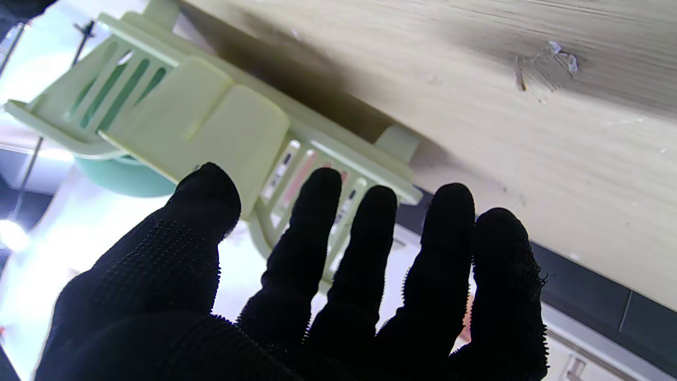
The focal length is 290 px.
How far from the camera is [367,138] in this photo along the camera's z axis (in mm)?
436

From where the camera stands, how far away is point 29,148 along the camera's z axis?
2.503 meters

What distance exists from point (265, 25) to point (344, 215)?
19.3cm

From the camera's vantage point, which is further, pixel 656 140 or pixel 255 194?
pixel 255 194

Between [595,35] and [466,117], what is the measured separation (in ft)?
0.364

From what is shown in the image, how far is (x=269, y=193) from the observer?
11.88 inches

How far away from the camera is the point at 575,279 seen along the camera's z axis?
512 millimetres

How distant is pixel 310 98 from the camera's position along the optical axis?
39.4 cm

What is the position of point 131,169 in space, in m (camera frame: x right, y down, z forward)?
(-0.209, -0.029, 0.306)

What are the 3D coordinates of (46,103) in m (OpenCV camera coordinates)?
(-0.303, -0.099, 0.305)

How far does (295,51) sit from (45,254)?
4.082 ft

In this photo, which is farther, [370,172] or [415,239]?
[415,239]

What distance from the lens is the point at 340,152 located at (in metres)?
0.296

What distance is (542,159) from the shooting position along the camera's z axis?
0.215 m

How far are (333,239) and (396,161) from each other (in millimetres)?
108

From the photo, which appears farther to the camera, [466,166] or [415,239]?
[415,239]

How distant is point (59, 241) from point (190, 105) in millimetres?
1130

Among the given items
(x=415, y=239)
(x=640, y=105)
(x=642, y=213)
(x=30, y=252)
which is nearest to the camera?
(x=640, y=105)

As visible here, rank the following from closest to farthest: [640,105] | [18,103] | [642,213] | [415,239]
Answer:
1. [640,105]
2. [642,213]
3. [18,103]
4. [415,239]

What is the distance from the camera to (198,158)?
23.5 cm

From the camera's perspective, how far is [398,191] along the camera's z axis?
0.304 m

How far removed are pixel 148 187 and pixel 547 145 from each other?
0.363 m

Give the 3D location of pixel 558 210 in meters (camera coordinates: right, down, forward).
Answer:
(0.241, 0.016, 0.302)
